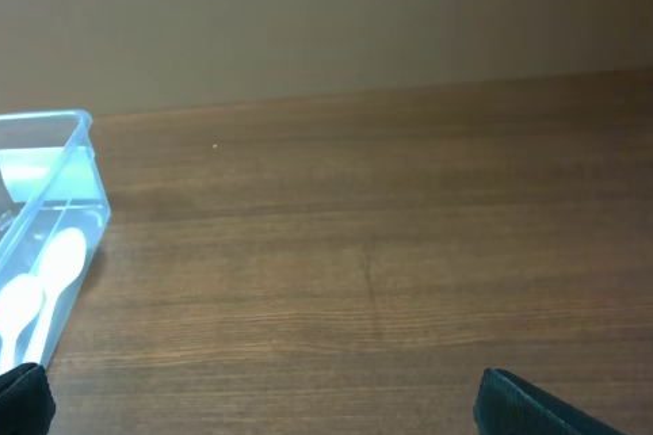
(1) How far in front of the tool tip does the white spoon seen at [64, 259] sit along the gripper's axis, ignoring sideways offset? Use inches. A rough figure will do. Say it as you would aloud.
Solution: nine inches
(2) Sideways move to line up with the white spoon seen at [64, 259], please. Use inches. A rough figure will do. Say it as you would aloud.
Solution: six inches left
